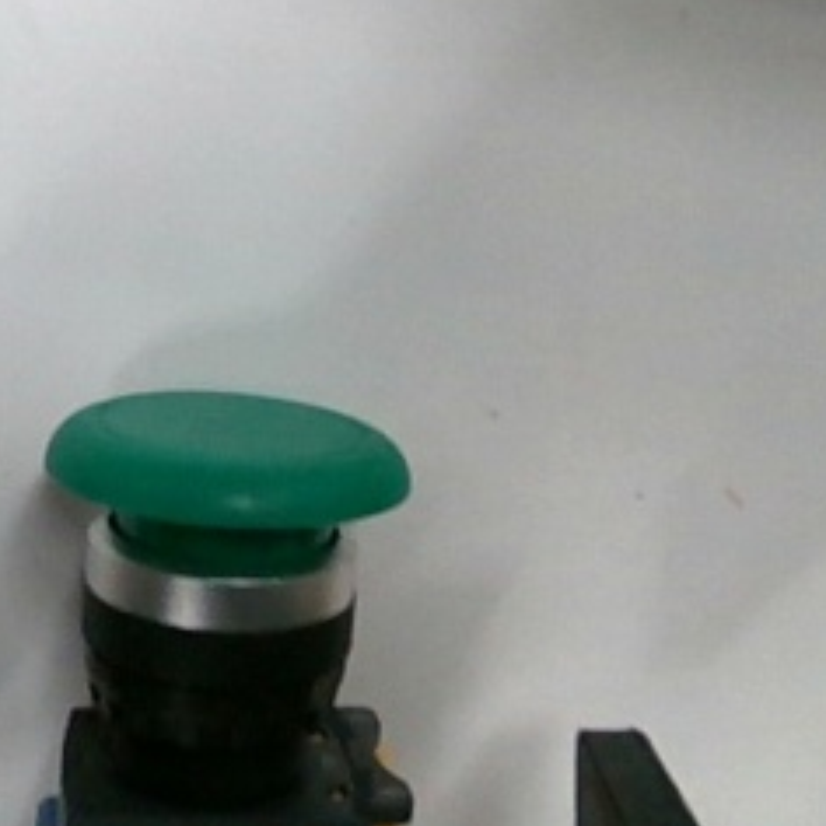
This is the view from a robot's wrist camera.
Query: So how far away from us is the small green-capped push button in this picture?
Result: 136 millimeters.
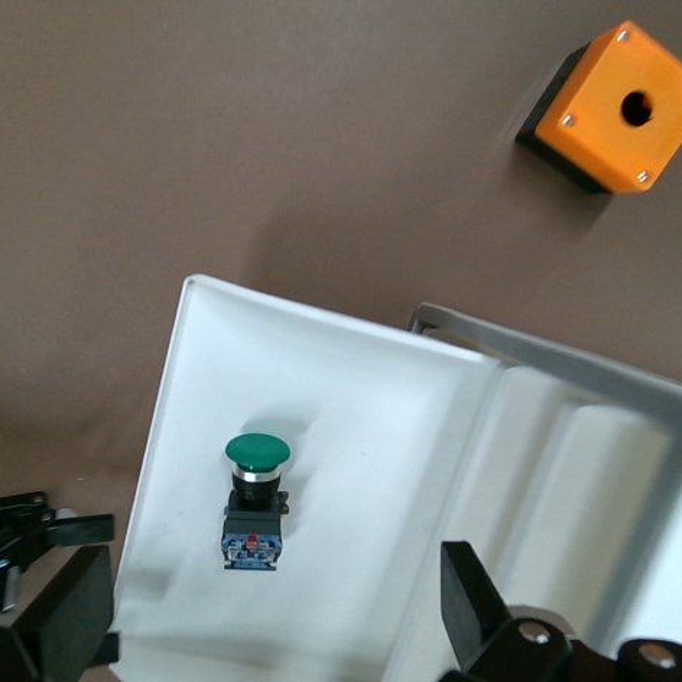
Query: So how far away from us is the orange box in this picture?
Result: 354 millimeters.
